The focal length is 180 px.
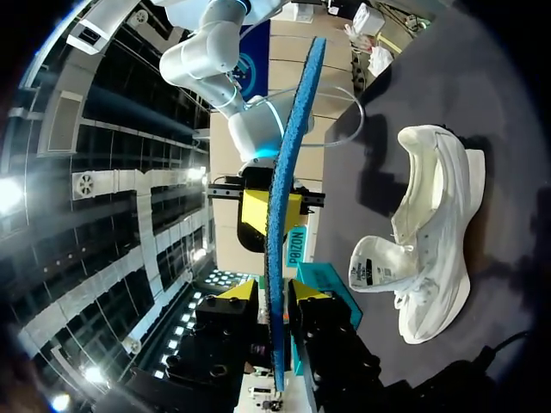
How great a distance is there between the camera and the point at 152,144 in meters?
4.51

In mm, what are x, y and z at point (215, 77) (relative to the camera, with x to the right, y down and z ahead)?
(-146, -335, 350)

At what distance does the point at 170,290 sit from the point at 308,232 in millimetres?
6394

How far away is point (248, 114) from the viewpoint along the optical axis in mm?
321

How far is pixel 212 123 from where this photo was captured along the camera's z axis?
1.97 metres

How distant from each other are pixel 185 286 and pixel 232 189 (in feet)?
26.84

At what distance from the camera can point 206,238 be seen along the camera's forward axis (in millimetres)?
7092

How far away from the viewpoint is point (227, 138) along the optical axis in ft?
6.65

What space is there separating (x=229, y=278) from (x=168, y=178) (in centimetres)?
454.0

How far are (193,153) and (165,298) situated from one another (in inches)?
219.52

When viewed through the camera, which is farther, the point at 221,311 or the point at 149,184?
the point at 149,184

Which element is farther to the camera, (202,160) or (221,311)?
(202,160)

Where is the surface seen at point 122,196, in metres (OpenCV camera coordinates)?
(-4.043, -0.384, 3.615)

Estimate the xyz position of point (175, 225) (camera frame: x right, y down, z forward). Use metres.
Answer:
(-3.522, 0.533, 5.815)

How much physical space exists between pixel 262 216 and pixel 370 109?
1.646 ft

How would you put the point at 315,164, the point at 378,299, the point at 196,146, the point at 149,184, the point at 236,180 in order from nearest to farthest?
the point at 236,180 < the point at 378,299 < the point at 315,164 < the point at 149,184 < the point at 196,146

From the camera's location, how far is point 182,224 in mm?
6158

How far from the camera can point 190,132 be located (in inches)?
221.25

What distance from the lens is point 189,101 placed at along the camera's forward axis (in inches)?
210.14

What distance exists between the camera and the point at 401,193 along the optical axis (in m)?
0.30

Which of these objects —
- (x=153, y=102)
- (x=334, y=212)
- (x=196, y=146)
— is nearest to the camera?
(x=334, y=212)

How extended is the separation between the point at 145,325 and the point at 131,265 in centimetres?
209.7

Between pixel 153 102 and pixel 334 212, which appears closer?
pixel 334 212
